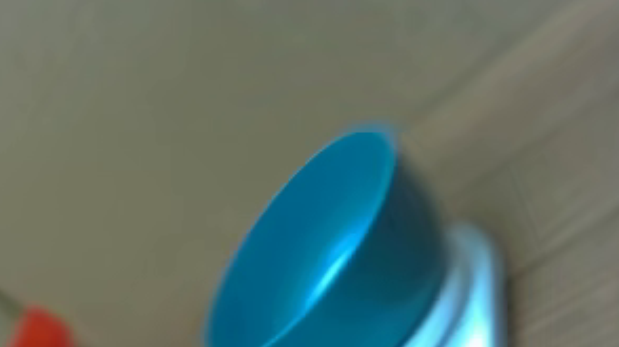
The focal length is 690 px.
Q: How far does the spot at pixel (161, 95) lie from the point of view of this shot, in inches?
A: 28.6in
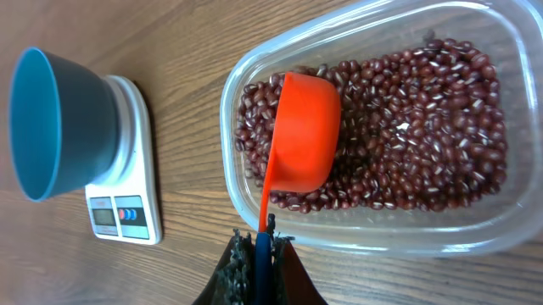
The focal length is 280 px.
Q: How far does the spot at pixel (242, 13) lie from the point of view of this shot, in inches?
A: 10.5in
